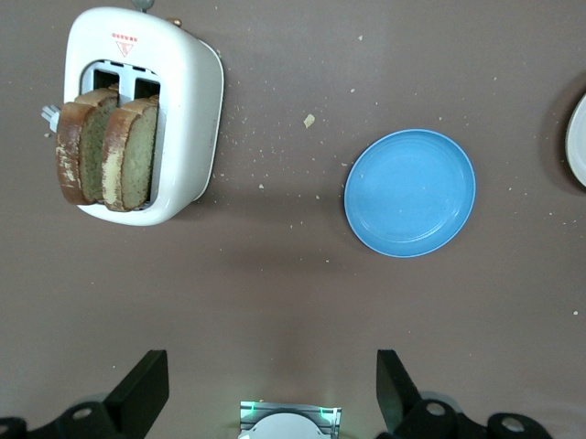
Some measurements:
Operator: Along the viewing direction, how far away is the spot at pixel (x=510, y=305), in millimeters? Roughly is fine.
Robot: 618mm
Operator: Of the two, the spot at pixel (x=563, y=327) and the toaster located at (x=188, y=110), which is closest to the camera?
Robot: the toaster located at (x=188, y=110)
Operator: Depth of the spot at pixel (x=49, y=240) from the viewer, in millimeters? Roughly is fine.
Robot: 574mm
Operator: Is the spot at pixel (x=199, y=327) at a shallower depth than the spot at pixel (x=546, y=93)? (Y/N)
Robot: N
Operator: If I'm looking through this camera, how far away is the spot at pixel (x=229, y=185), in millimeters? Roughly is fine.
Robot: 549mm
